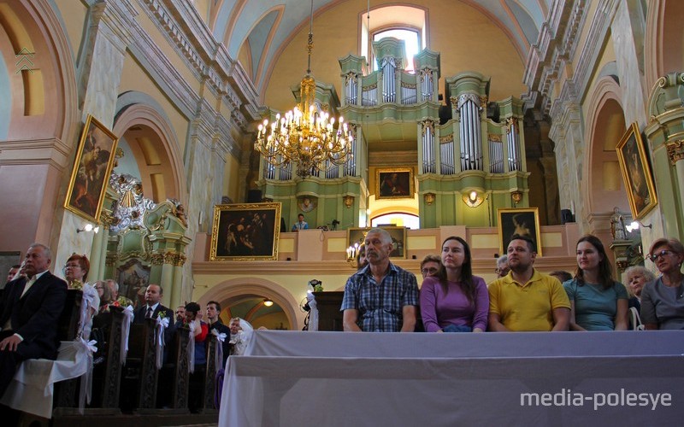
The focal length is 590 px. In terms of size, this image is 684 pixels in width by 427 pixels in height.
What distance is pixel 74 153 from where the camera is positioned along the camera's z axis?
8617 mm

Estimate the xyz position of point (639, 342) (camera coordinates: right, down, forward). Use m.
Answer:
(1.22, 0.53, 2.40)

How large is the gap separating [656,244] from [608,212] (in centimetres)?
779

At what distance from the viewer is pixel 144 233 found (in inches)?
481

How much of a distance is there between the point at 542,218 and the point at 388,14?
791 centimetres

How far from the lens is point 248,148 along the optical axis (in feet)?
53.7

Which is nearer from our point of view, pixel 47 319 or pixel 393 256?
pixel 47 319

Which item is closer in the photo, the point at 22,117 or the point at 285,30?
the point at 22,117

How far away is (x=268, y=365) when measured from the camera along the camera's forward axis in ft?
6.45

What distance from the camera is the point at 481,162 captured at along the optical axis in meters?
14.6

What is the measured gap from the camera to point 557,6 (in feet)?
37.9

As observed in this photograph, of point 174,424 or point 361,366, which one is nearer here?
point 361,366

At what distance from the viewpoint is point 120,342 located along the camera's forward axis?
499 centimetres

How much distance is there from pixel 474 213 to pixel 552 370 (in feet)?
42.4

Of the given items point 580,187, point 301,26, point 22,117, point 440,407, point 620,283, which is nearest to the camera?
point 440,407

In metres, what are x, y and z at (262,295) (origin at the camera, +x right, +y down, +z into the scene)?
(-1.77, 1.85, 13.15)

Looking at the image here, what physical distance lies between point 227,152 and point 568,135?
26.9 feet

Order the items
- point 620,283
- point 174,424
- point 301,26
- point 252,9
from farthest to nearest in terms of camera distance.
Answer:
point 301,26, point 252,9, point 174,424, point 620,283

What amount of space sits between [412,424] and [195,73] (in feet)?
40.8

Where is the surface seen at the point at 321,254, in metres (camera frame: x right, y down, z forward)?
(-0.47, 0.92, 13.05)

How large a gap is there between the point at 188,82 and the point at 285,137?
4.17 meters

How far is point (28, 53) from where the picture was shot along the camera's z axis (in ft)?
27.6

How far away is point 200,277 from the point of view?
13.1m
